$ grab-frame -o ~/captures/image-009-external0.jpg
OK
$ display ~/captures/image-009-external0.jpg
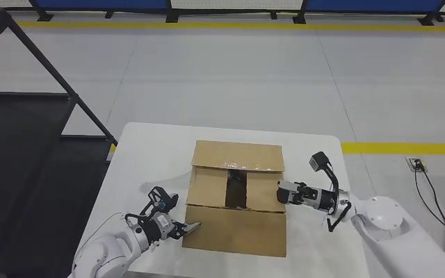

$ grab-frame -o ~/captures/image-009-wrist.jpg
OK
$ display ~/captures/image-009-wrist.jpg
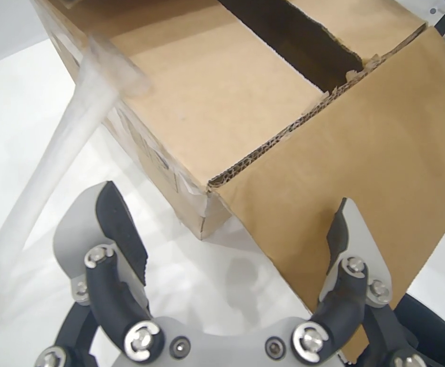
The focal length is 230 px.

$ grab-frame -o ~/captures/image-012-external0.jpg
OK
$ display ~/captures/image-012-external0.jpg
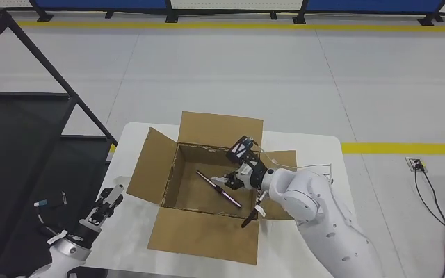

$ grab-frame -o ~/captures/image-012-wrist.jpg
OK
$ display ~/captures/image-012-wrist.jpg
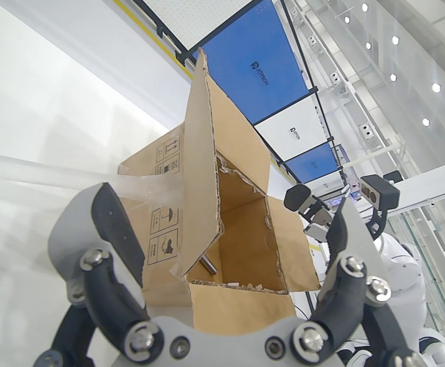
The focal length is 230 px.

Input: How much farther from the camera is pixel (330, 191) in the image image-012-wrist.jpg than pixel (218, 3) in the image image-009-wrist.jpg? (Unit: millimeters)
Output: 5711 millimetres
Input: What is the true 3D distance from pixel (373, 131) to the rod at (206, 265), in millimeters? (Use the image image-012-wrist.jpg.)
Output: 7675 millimetres
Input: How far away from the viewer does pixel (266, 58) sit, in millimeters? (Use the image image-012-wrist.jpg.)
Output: 2483 millimetres
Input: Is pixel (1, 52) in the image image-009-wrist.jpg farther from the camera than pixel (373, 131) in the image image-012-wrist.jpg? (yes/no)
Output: no
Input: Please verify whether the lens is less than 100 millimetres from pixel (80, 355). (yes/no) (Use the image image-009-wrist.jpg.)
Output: yes
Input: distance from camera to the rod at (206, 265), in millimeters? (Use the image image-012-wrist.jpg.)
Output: 509 millimetres
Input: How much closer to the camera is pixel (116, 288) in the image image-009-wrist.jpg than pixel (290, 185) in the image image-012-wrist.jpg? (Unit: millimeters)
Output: 4464 millimetres
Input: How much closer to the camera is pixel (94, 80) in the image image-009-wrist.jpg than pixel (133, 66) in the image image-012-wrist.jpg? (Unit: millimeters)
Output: 1521 millimetres
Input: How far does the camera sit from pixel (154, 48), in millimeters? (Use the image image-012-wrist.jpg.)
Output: 2015 millimetres
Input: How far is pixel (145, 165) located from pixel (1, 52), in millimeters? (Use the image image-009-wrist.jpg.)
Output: 1484 millimetres
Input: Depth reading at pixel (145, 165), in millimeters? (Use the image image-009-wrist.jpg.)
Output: 228 millimetres
